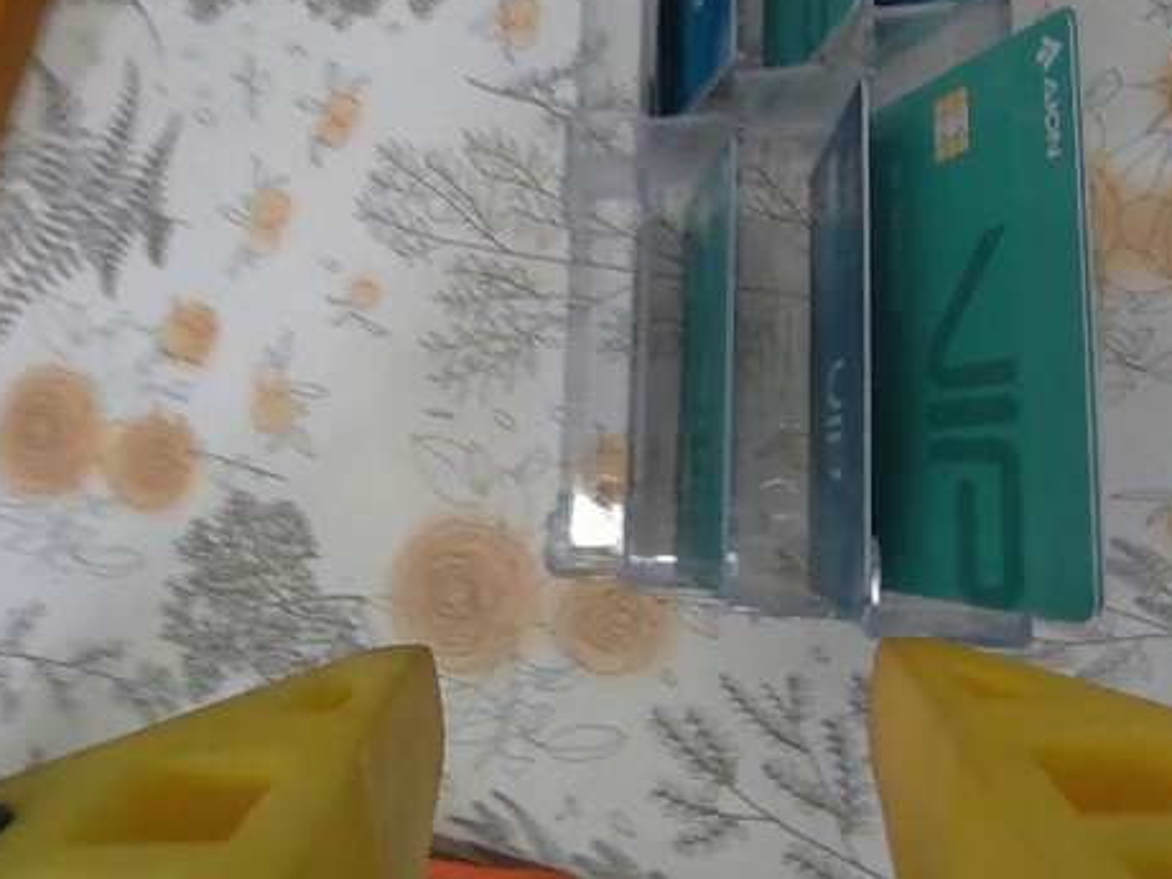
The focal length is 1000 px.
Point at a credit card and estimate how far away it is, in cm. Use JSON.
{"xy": [979, 284], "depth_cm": 15.3}
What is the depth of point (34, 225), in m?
0.320
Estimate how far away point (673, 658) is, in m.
0.247
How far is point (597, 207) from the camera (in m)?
0.274
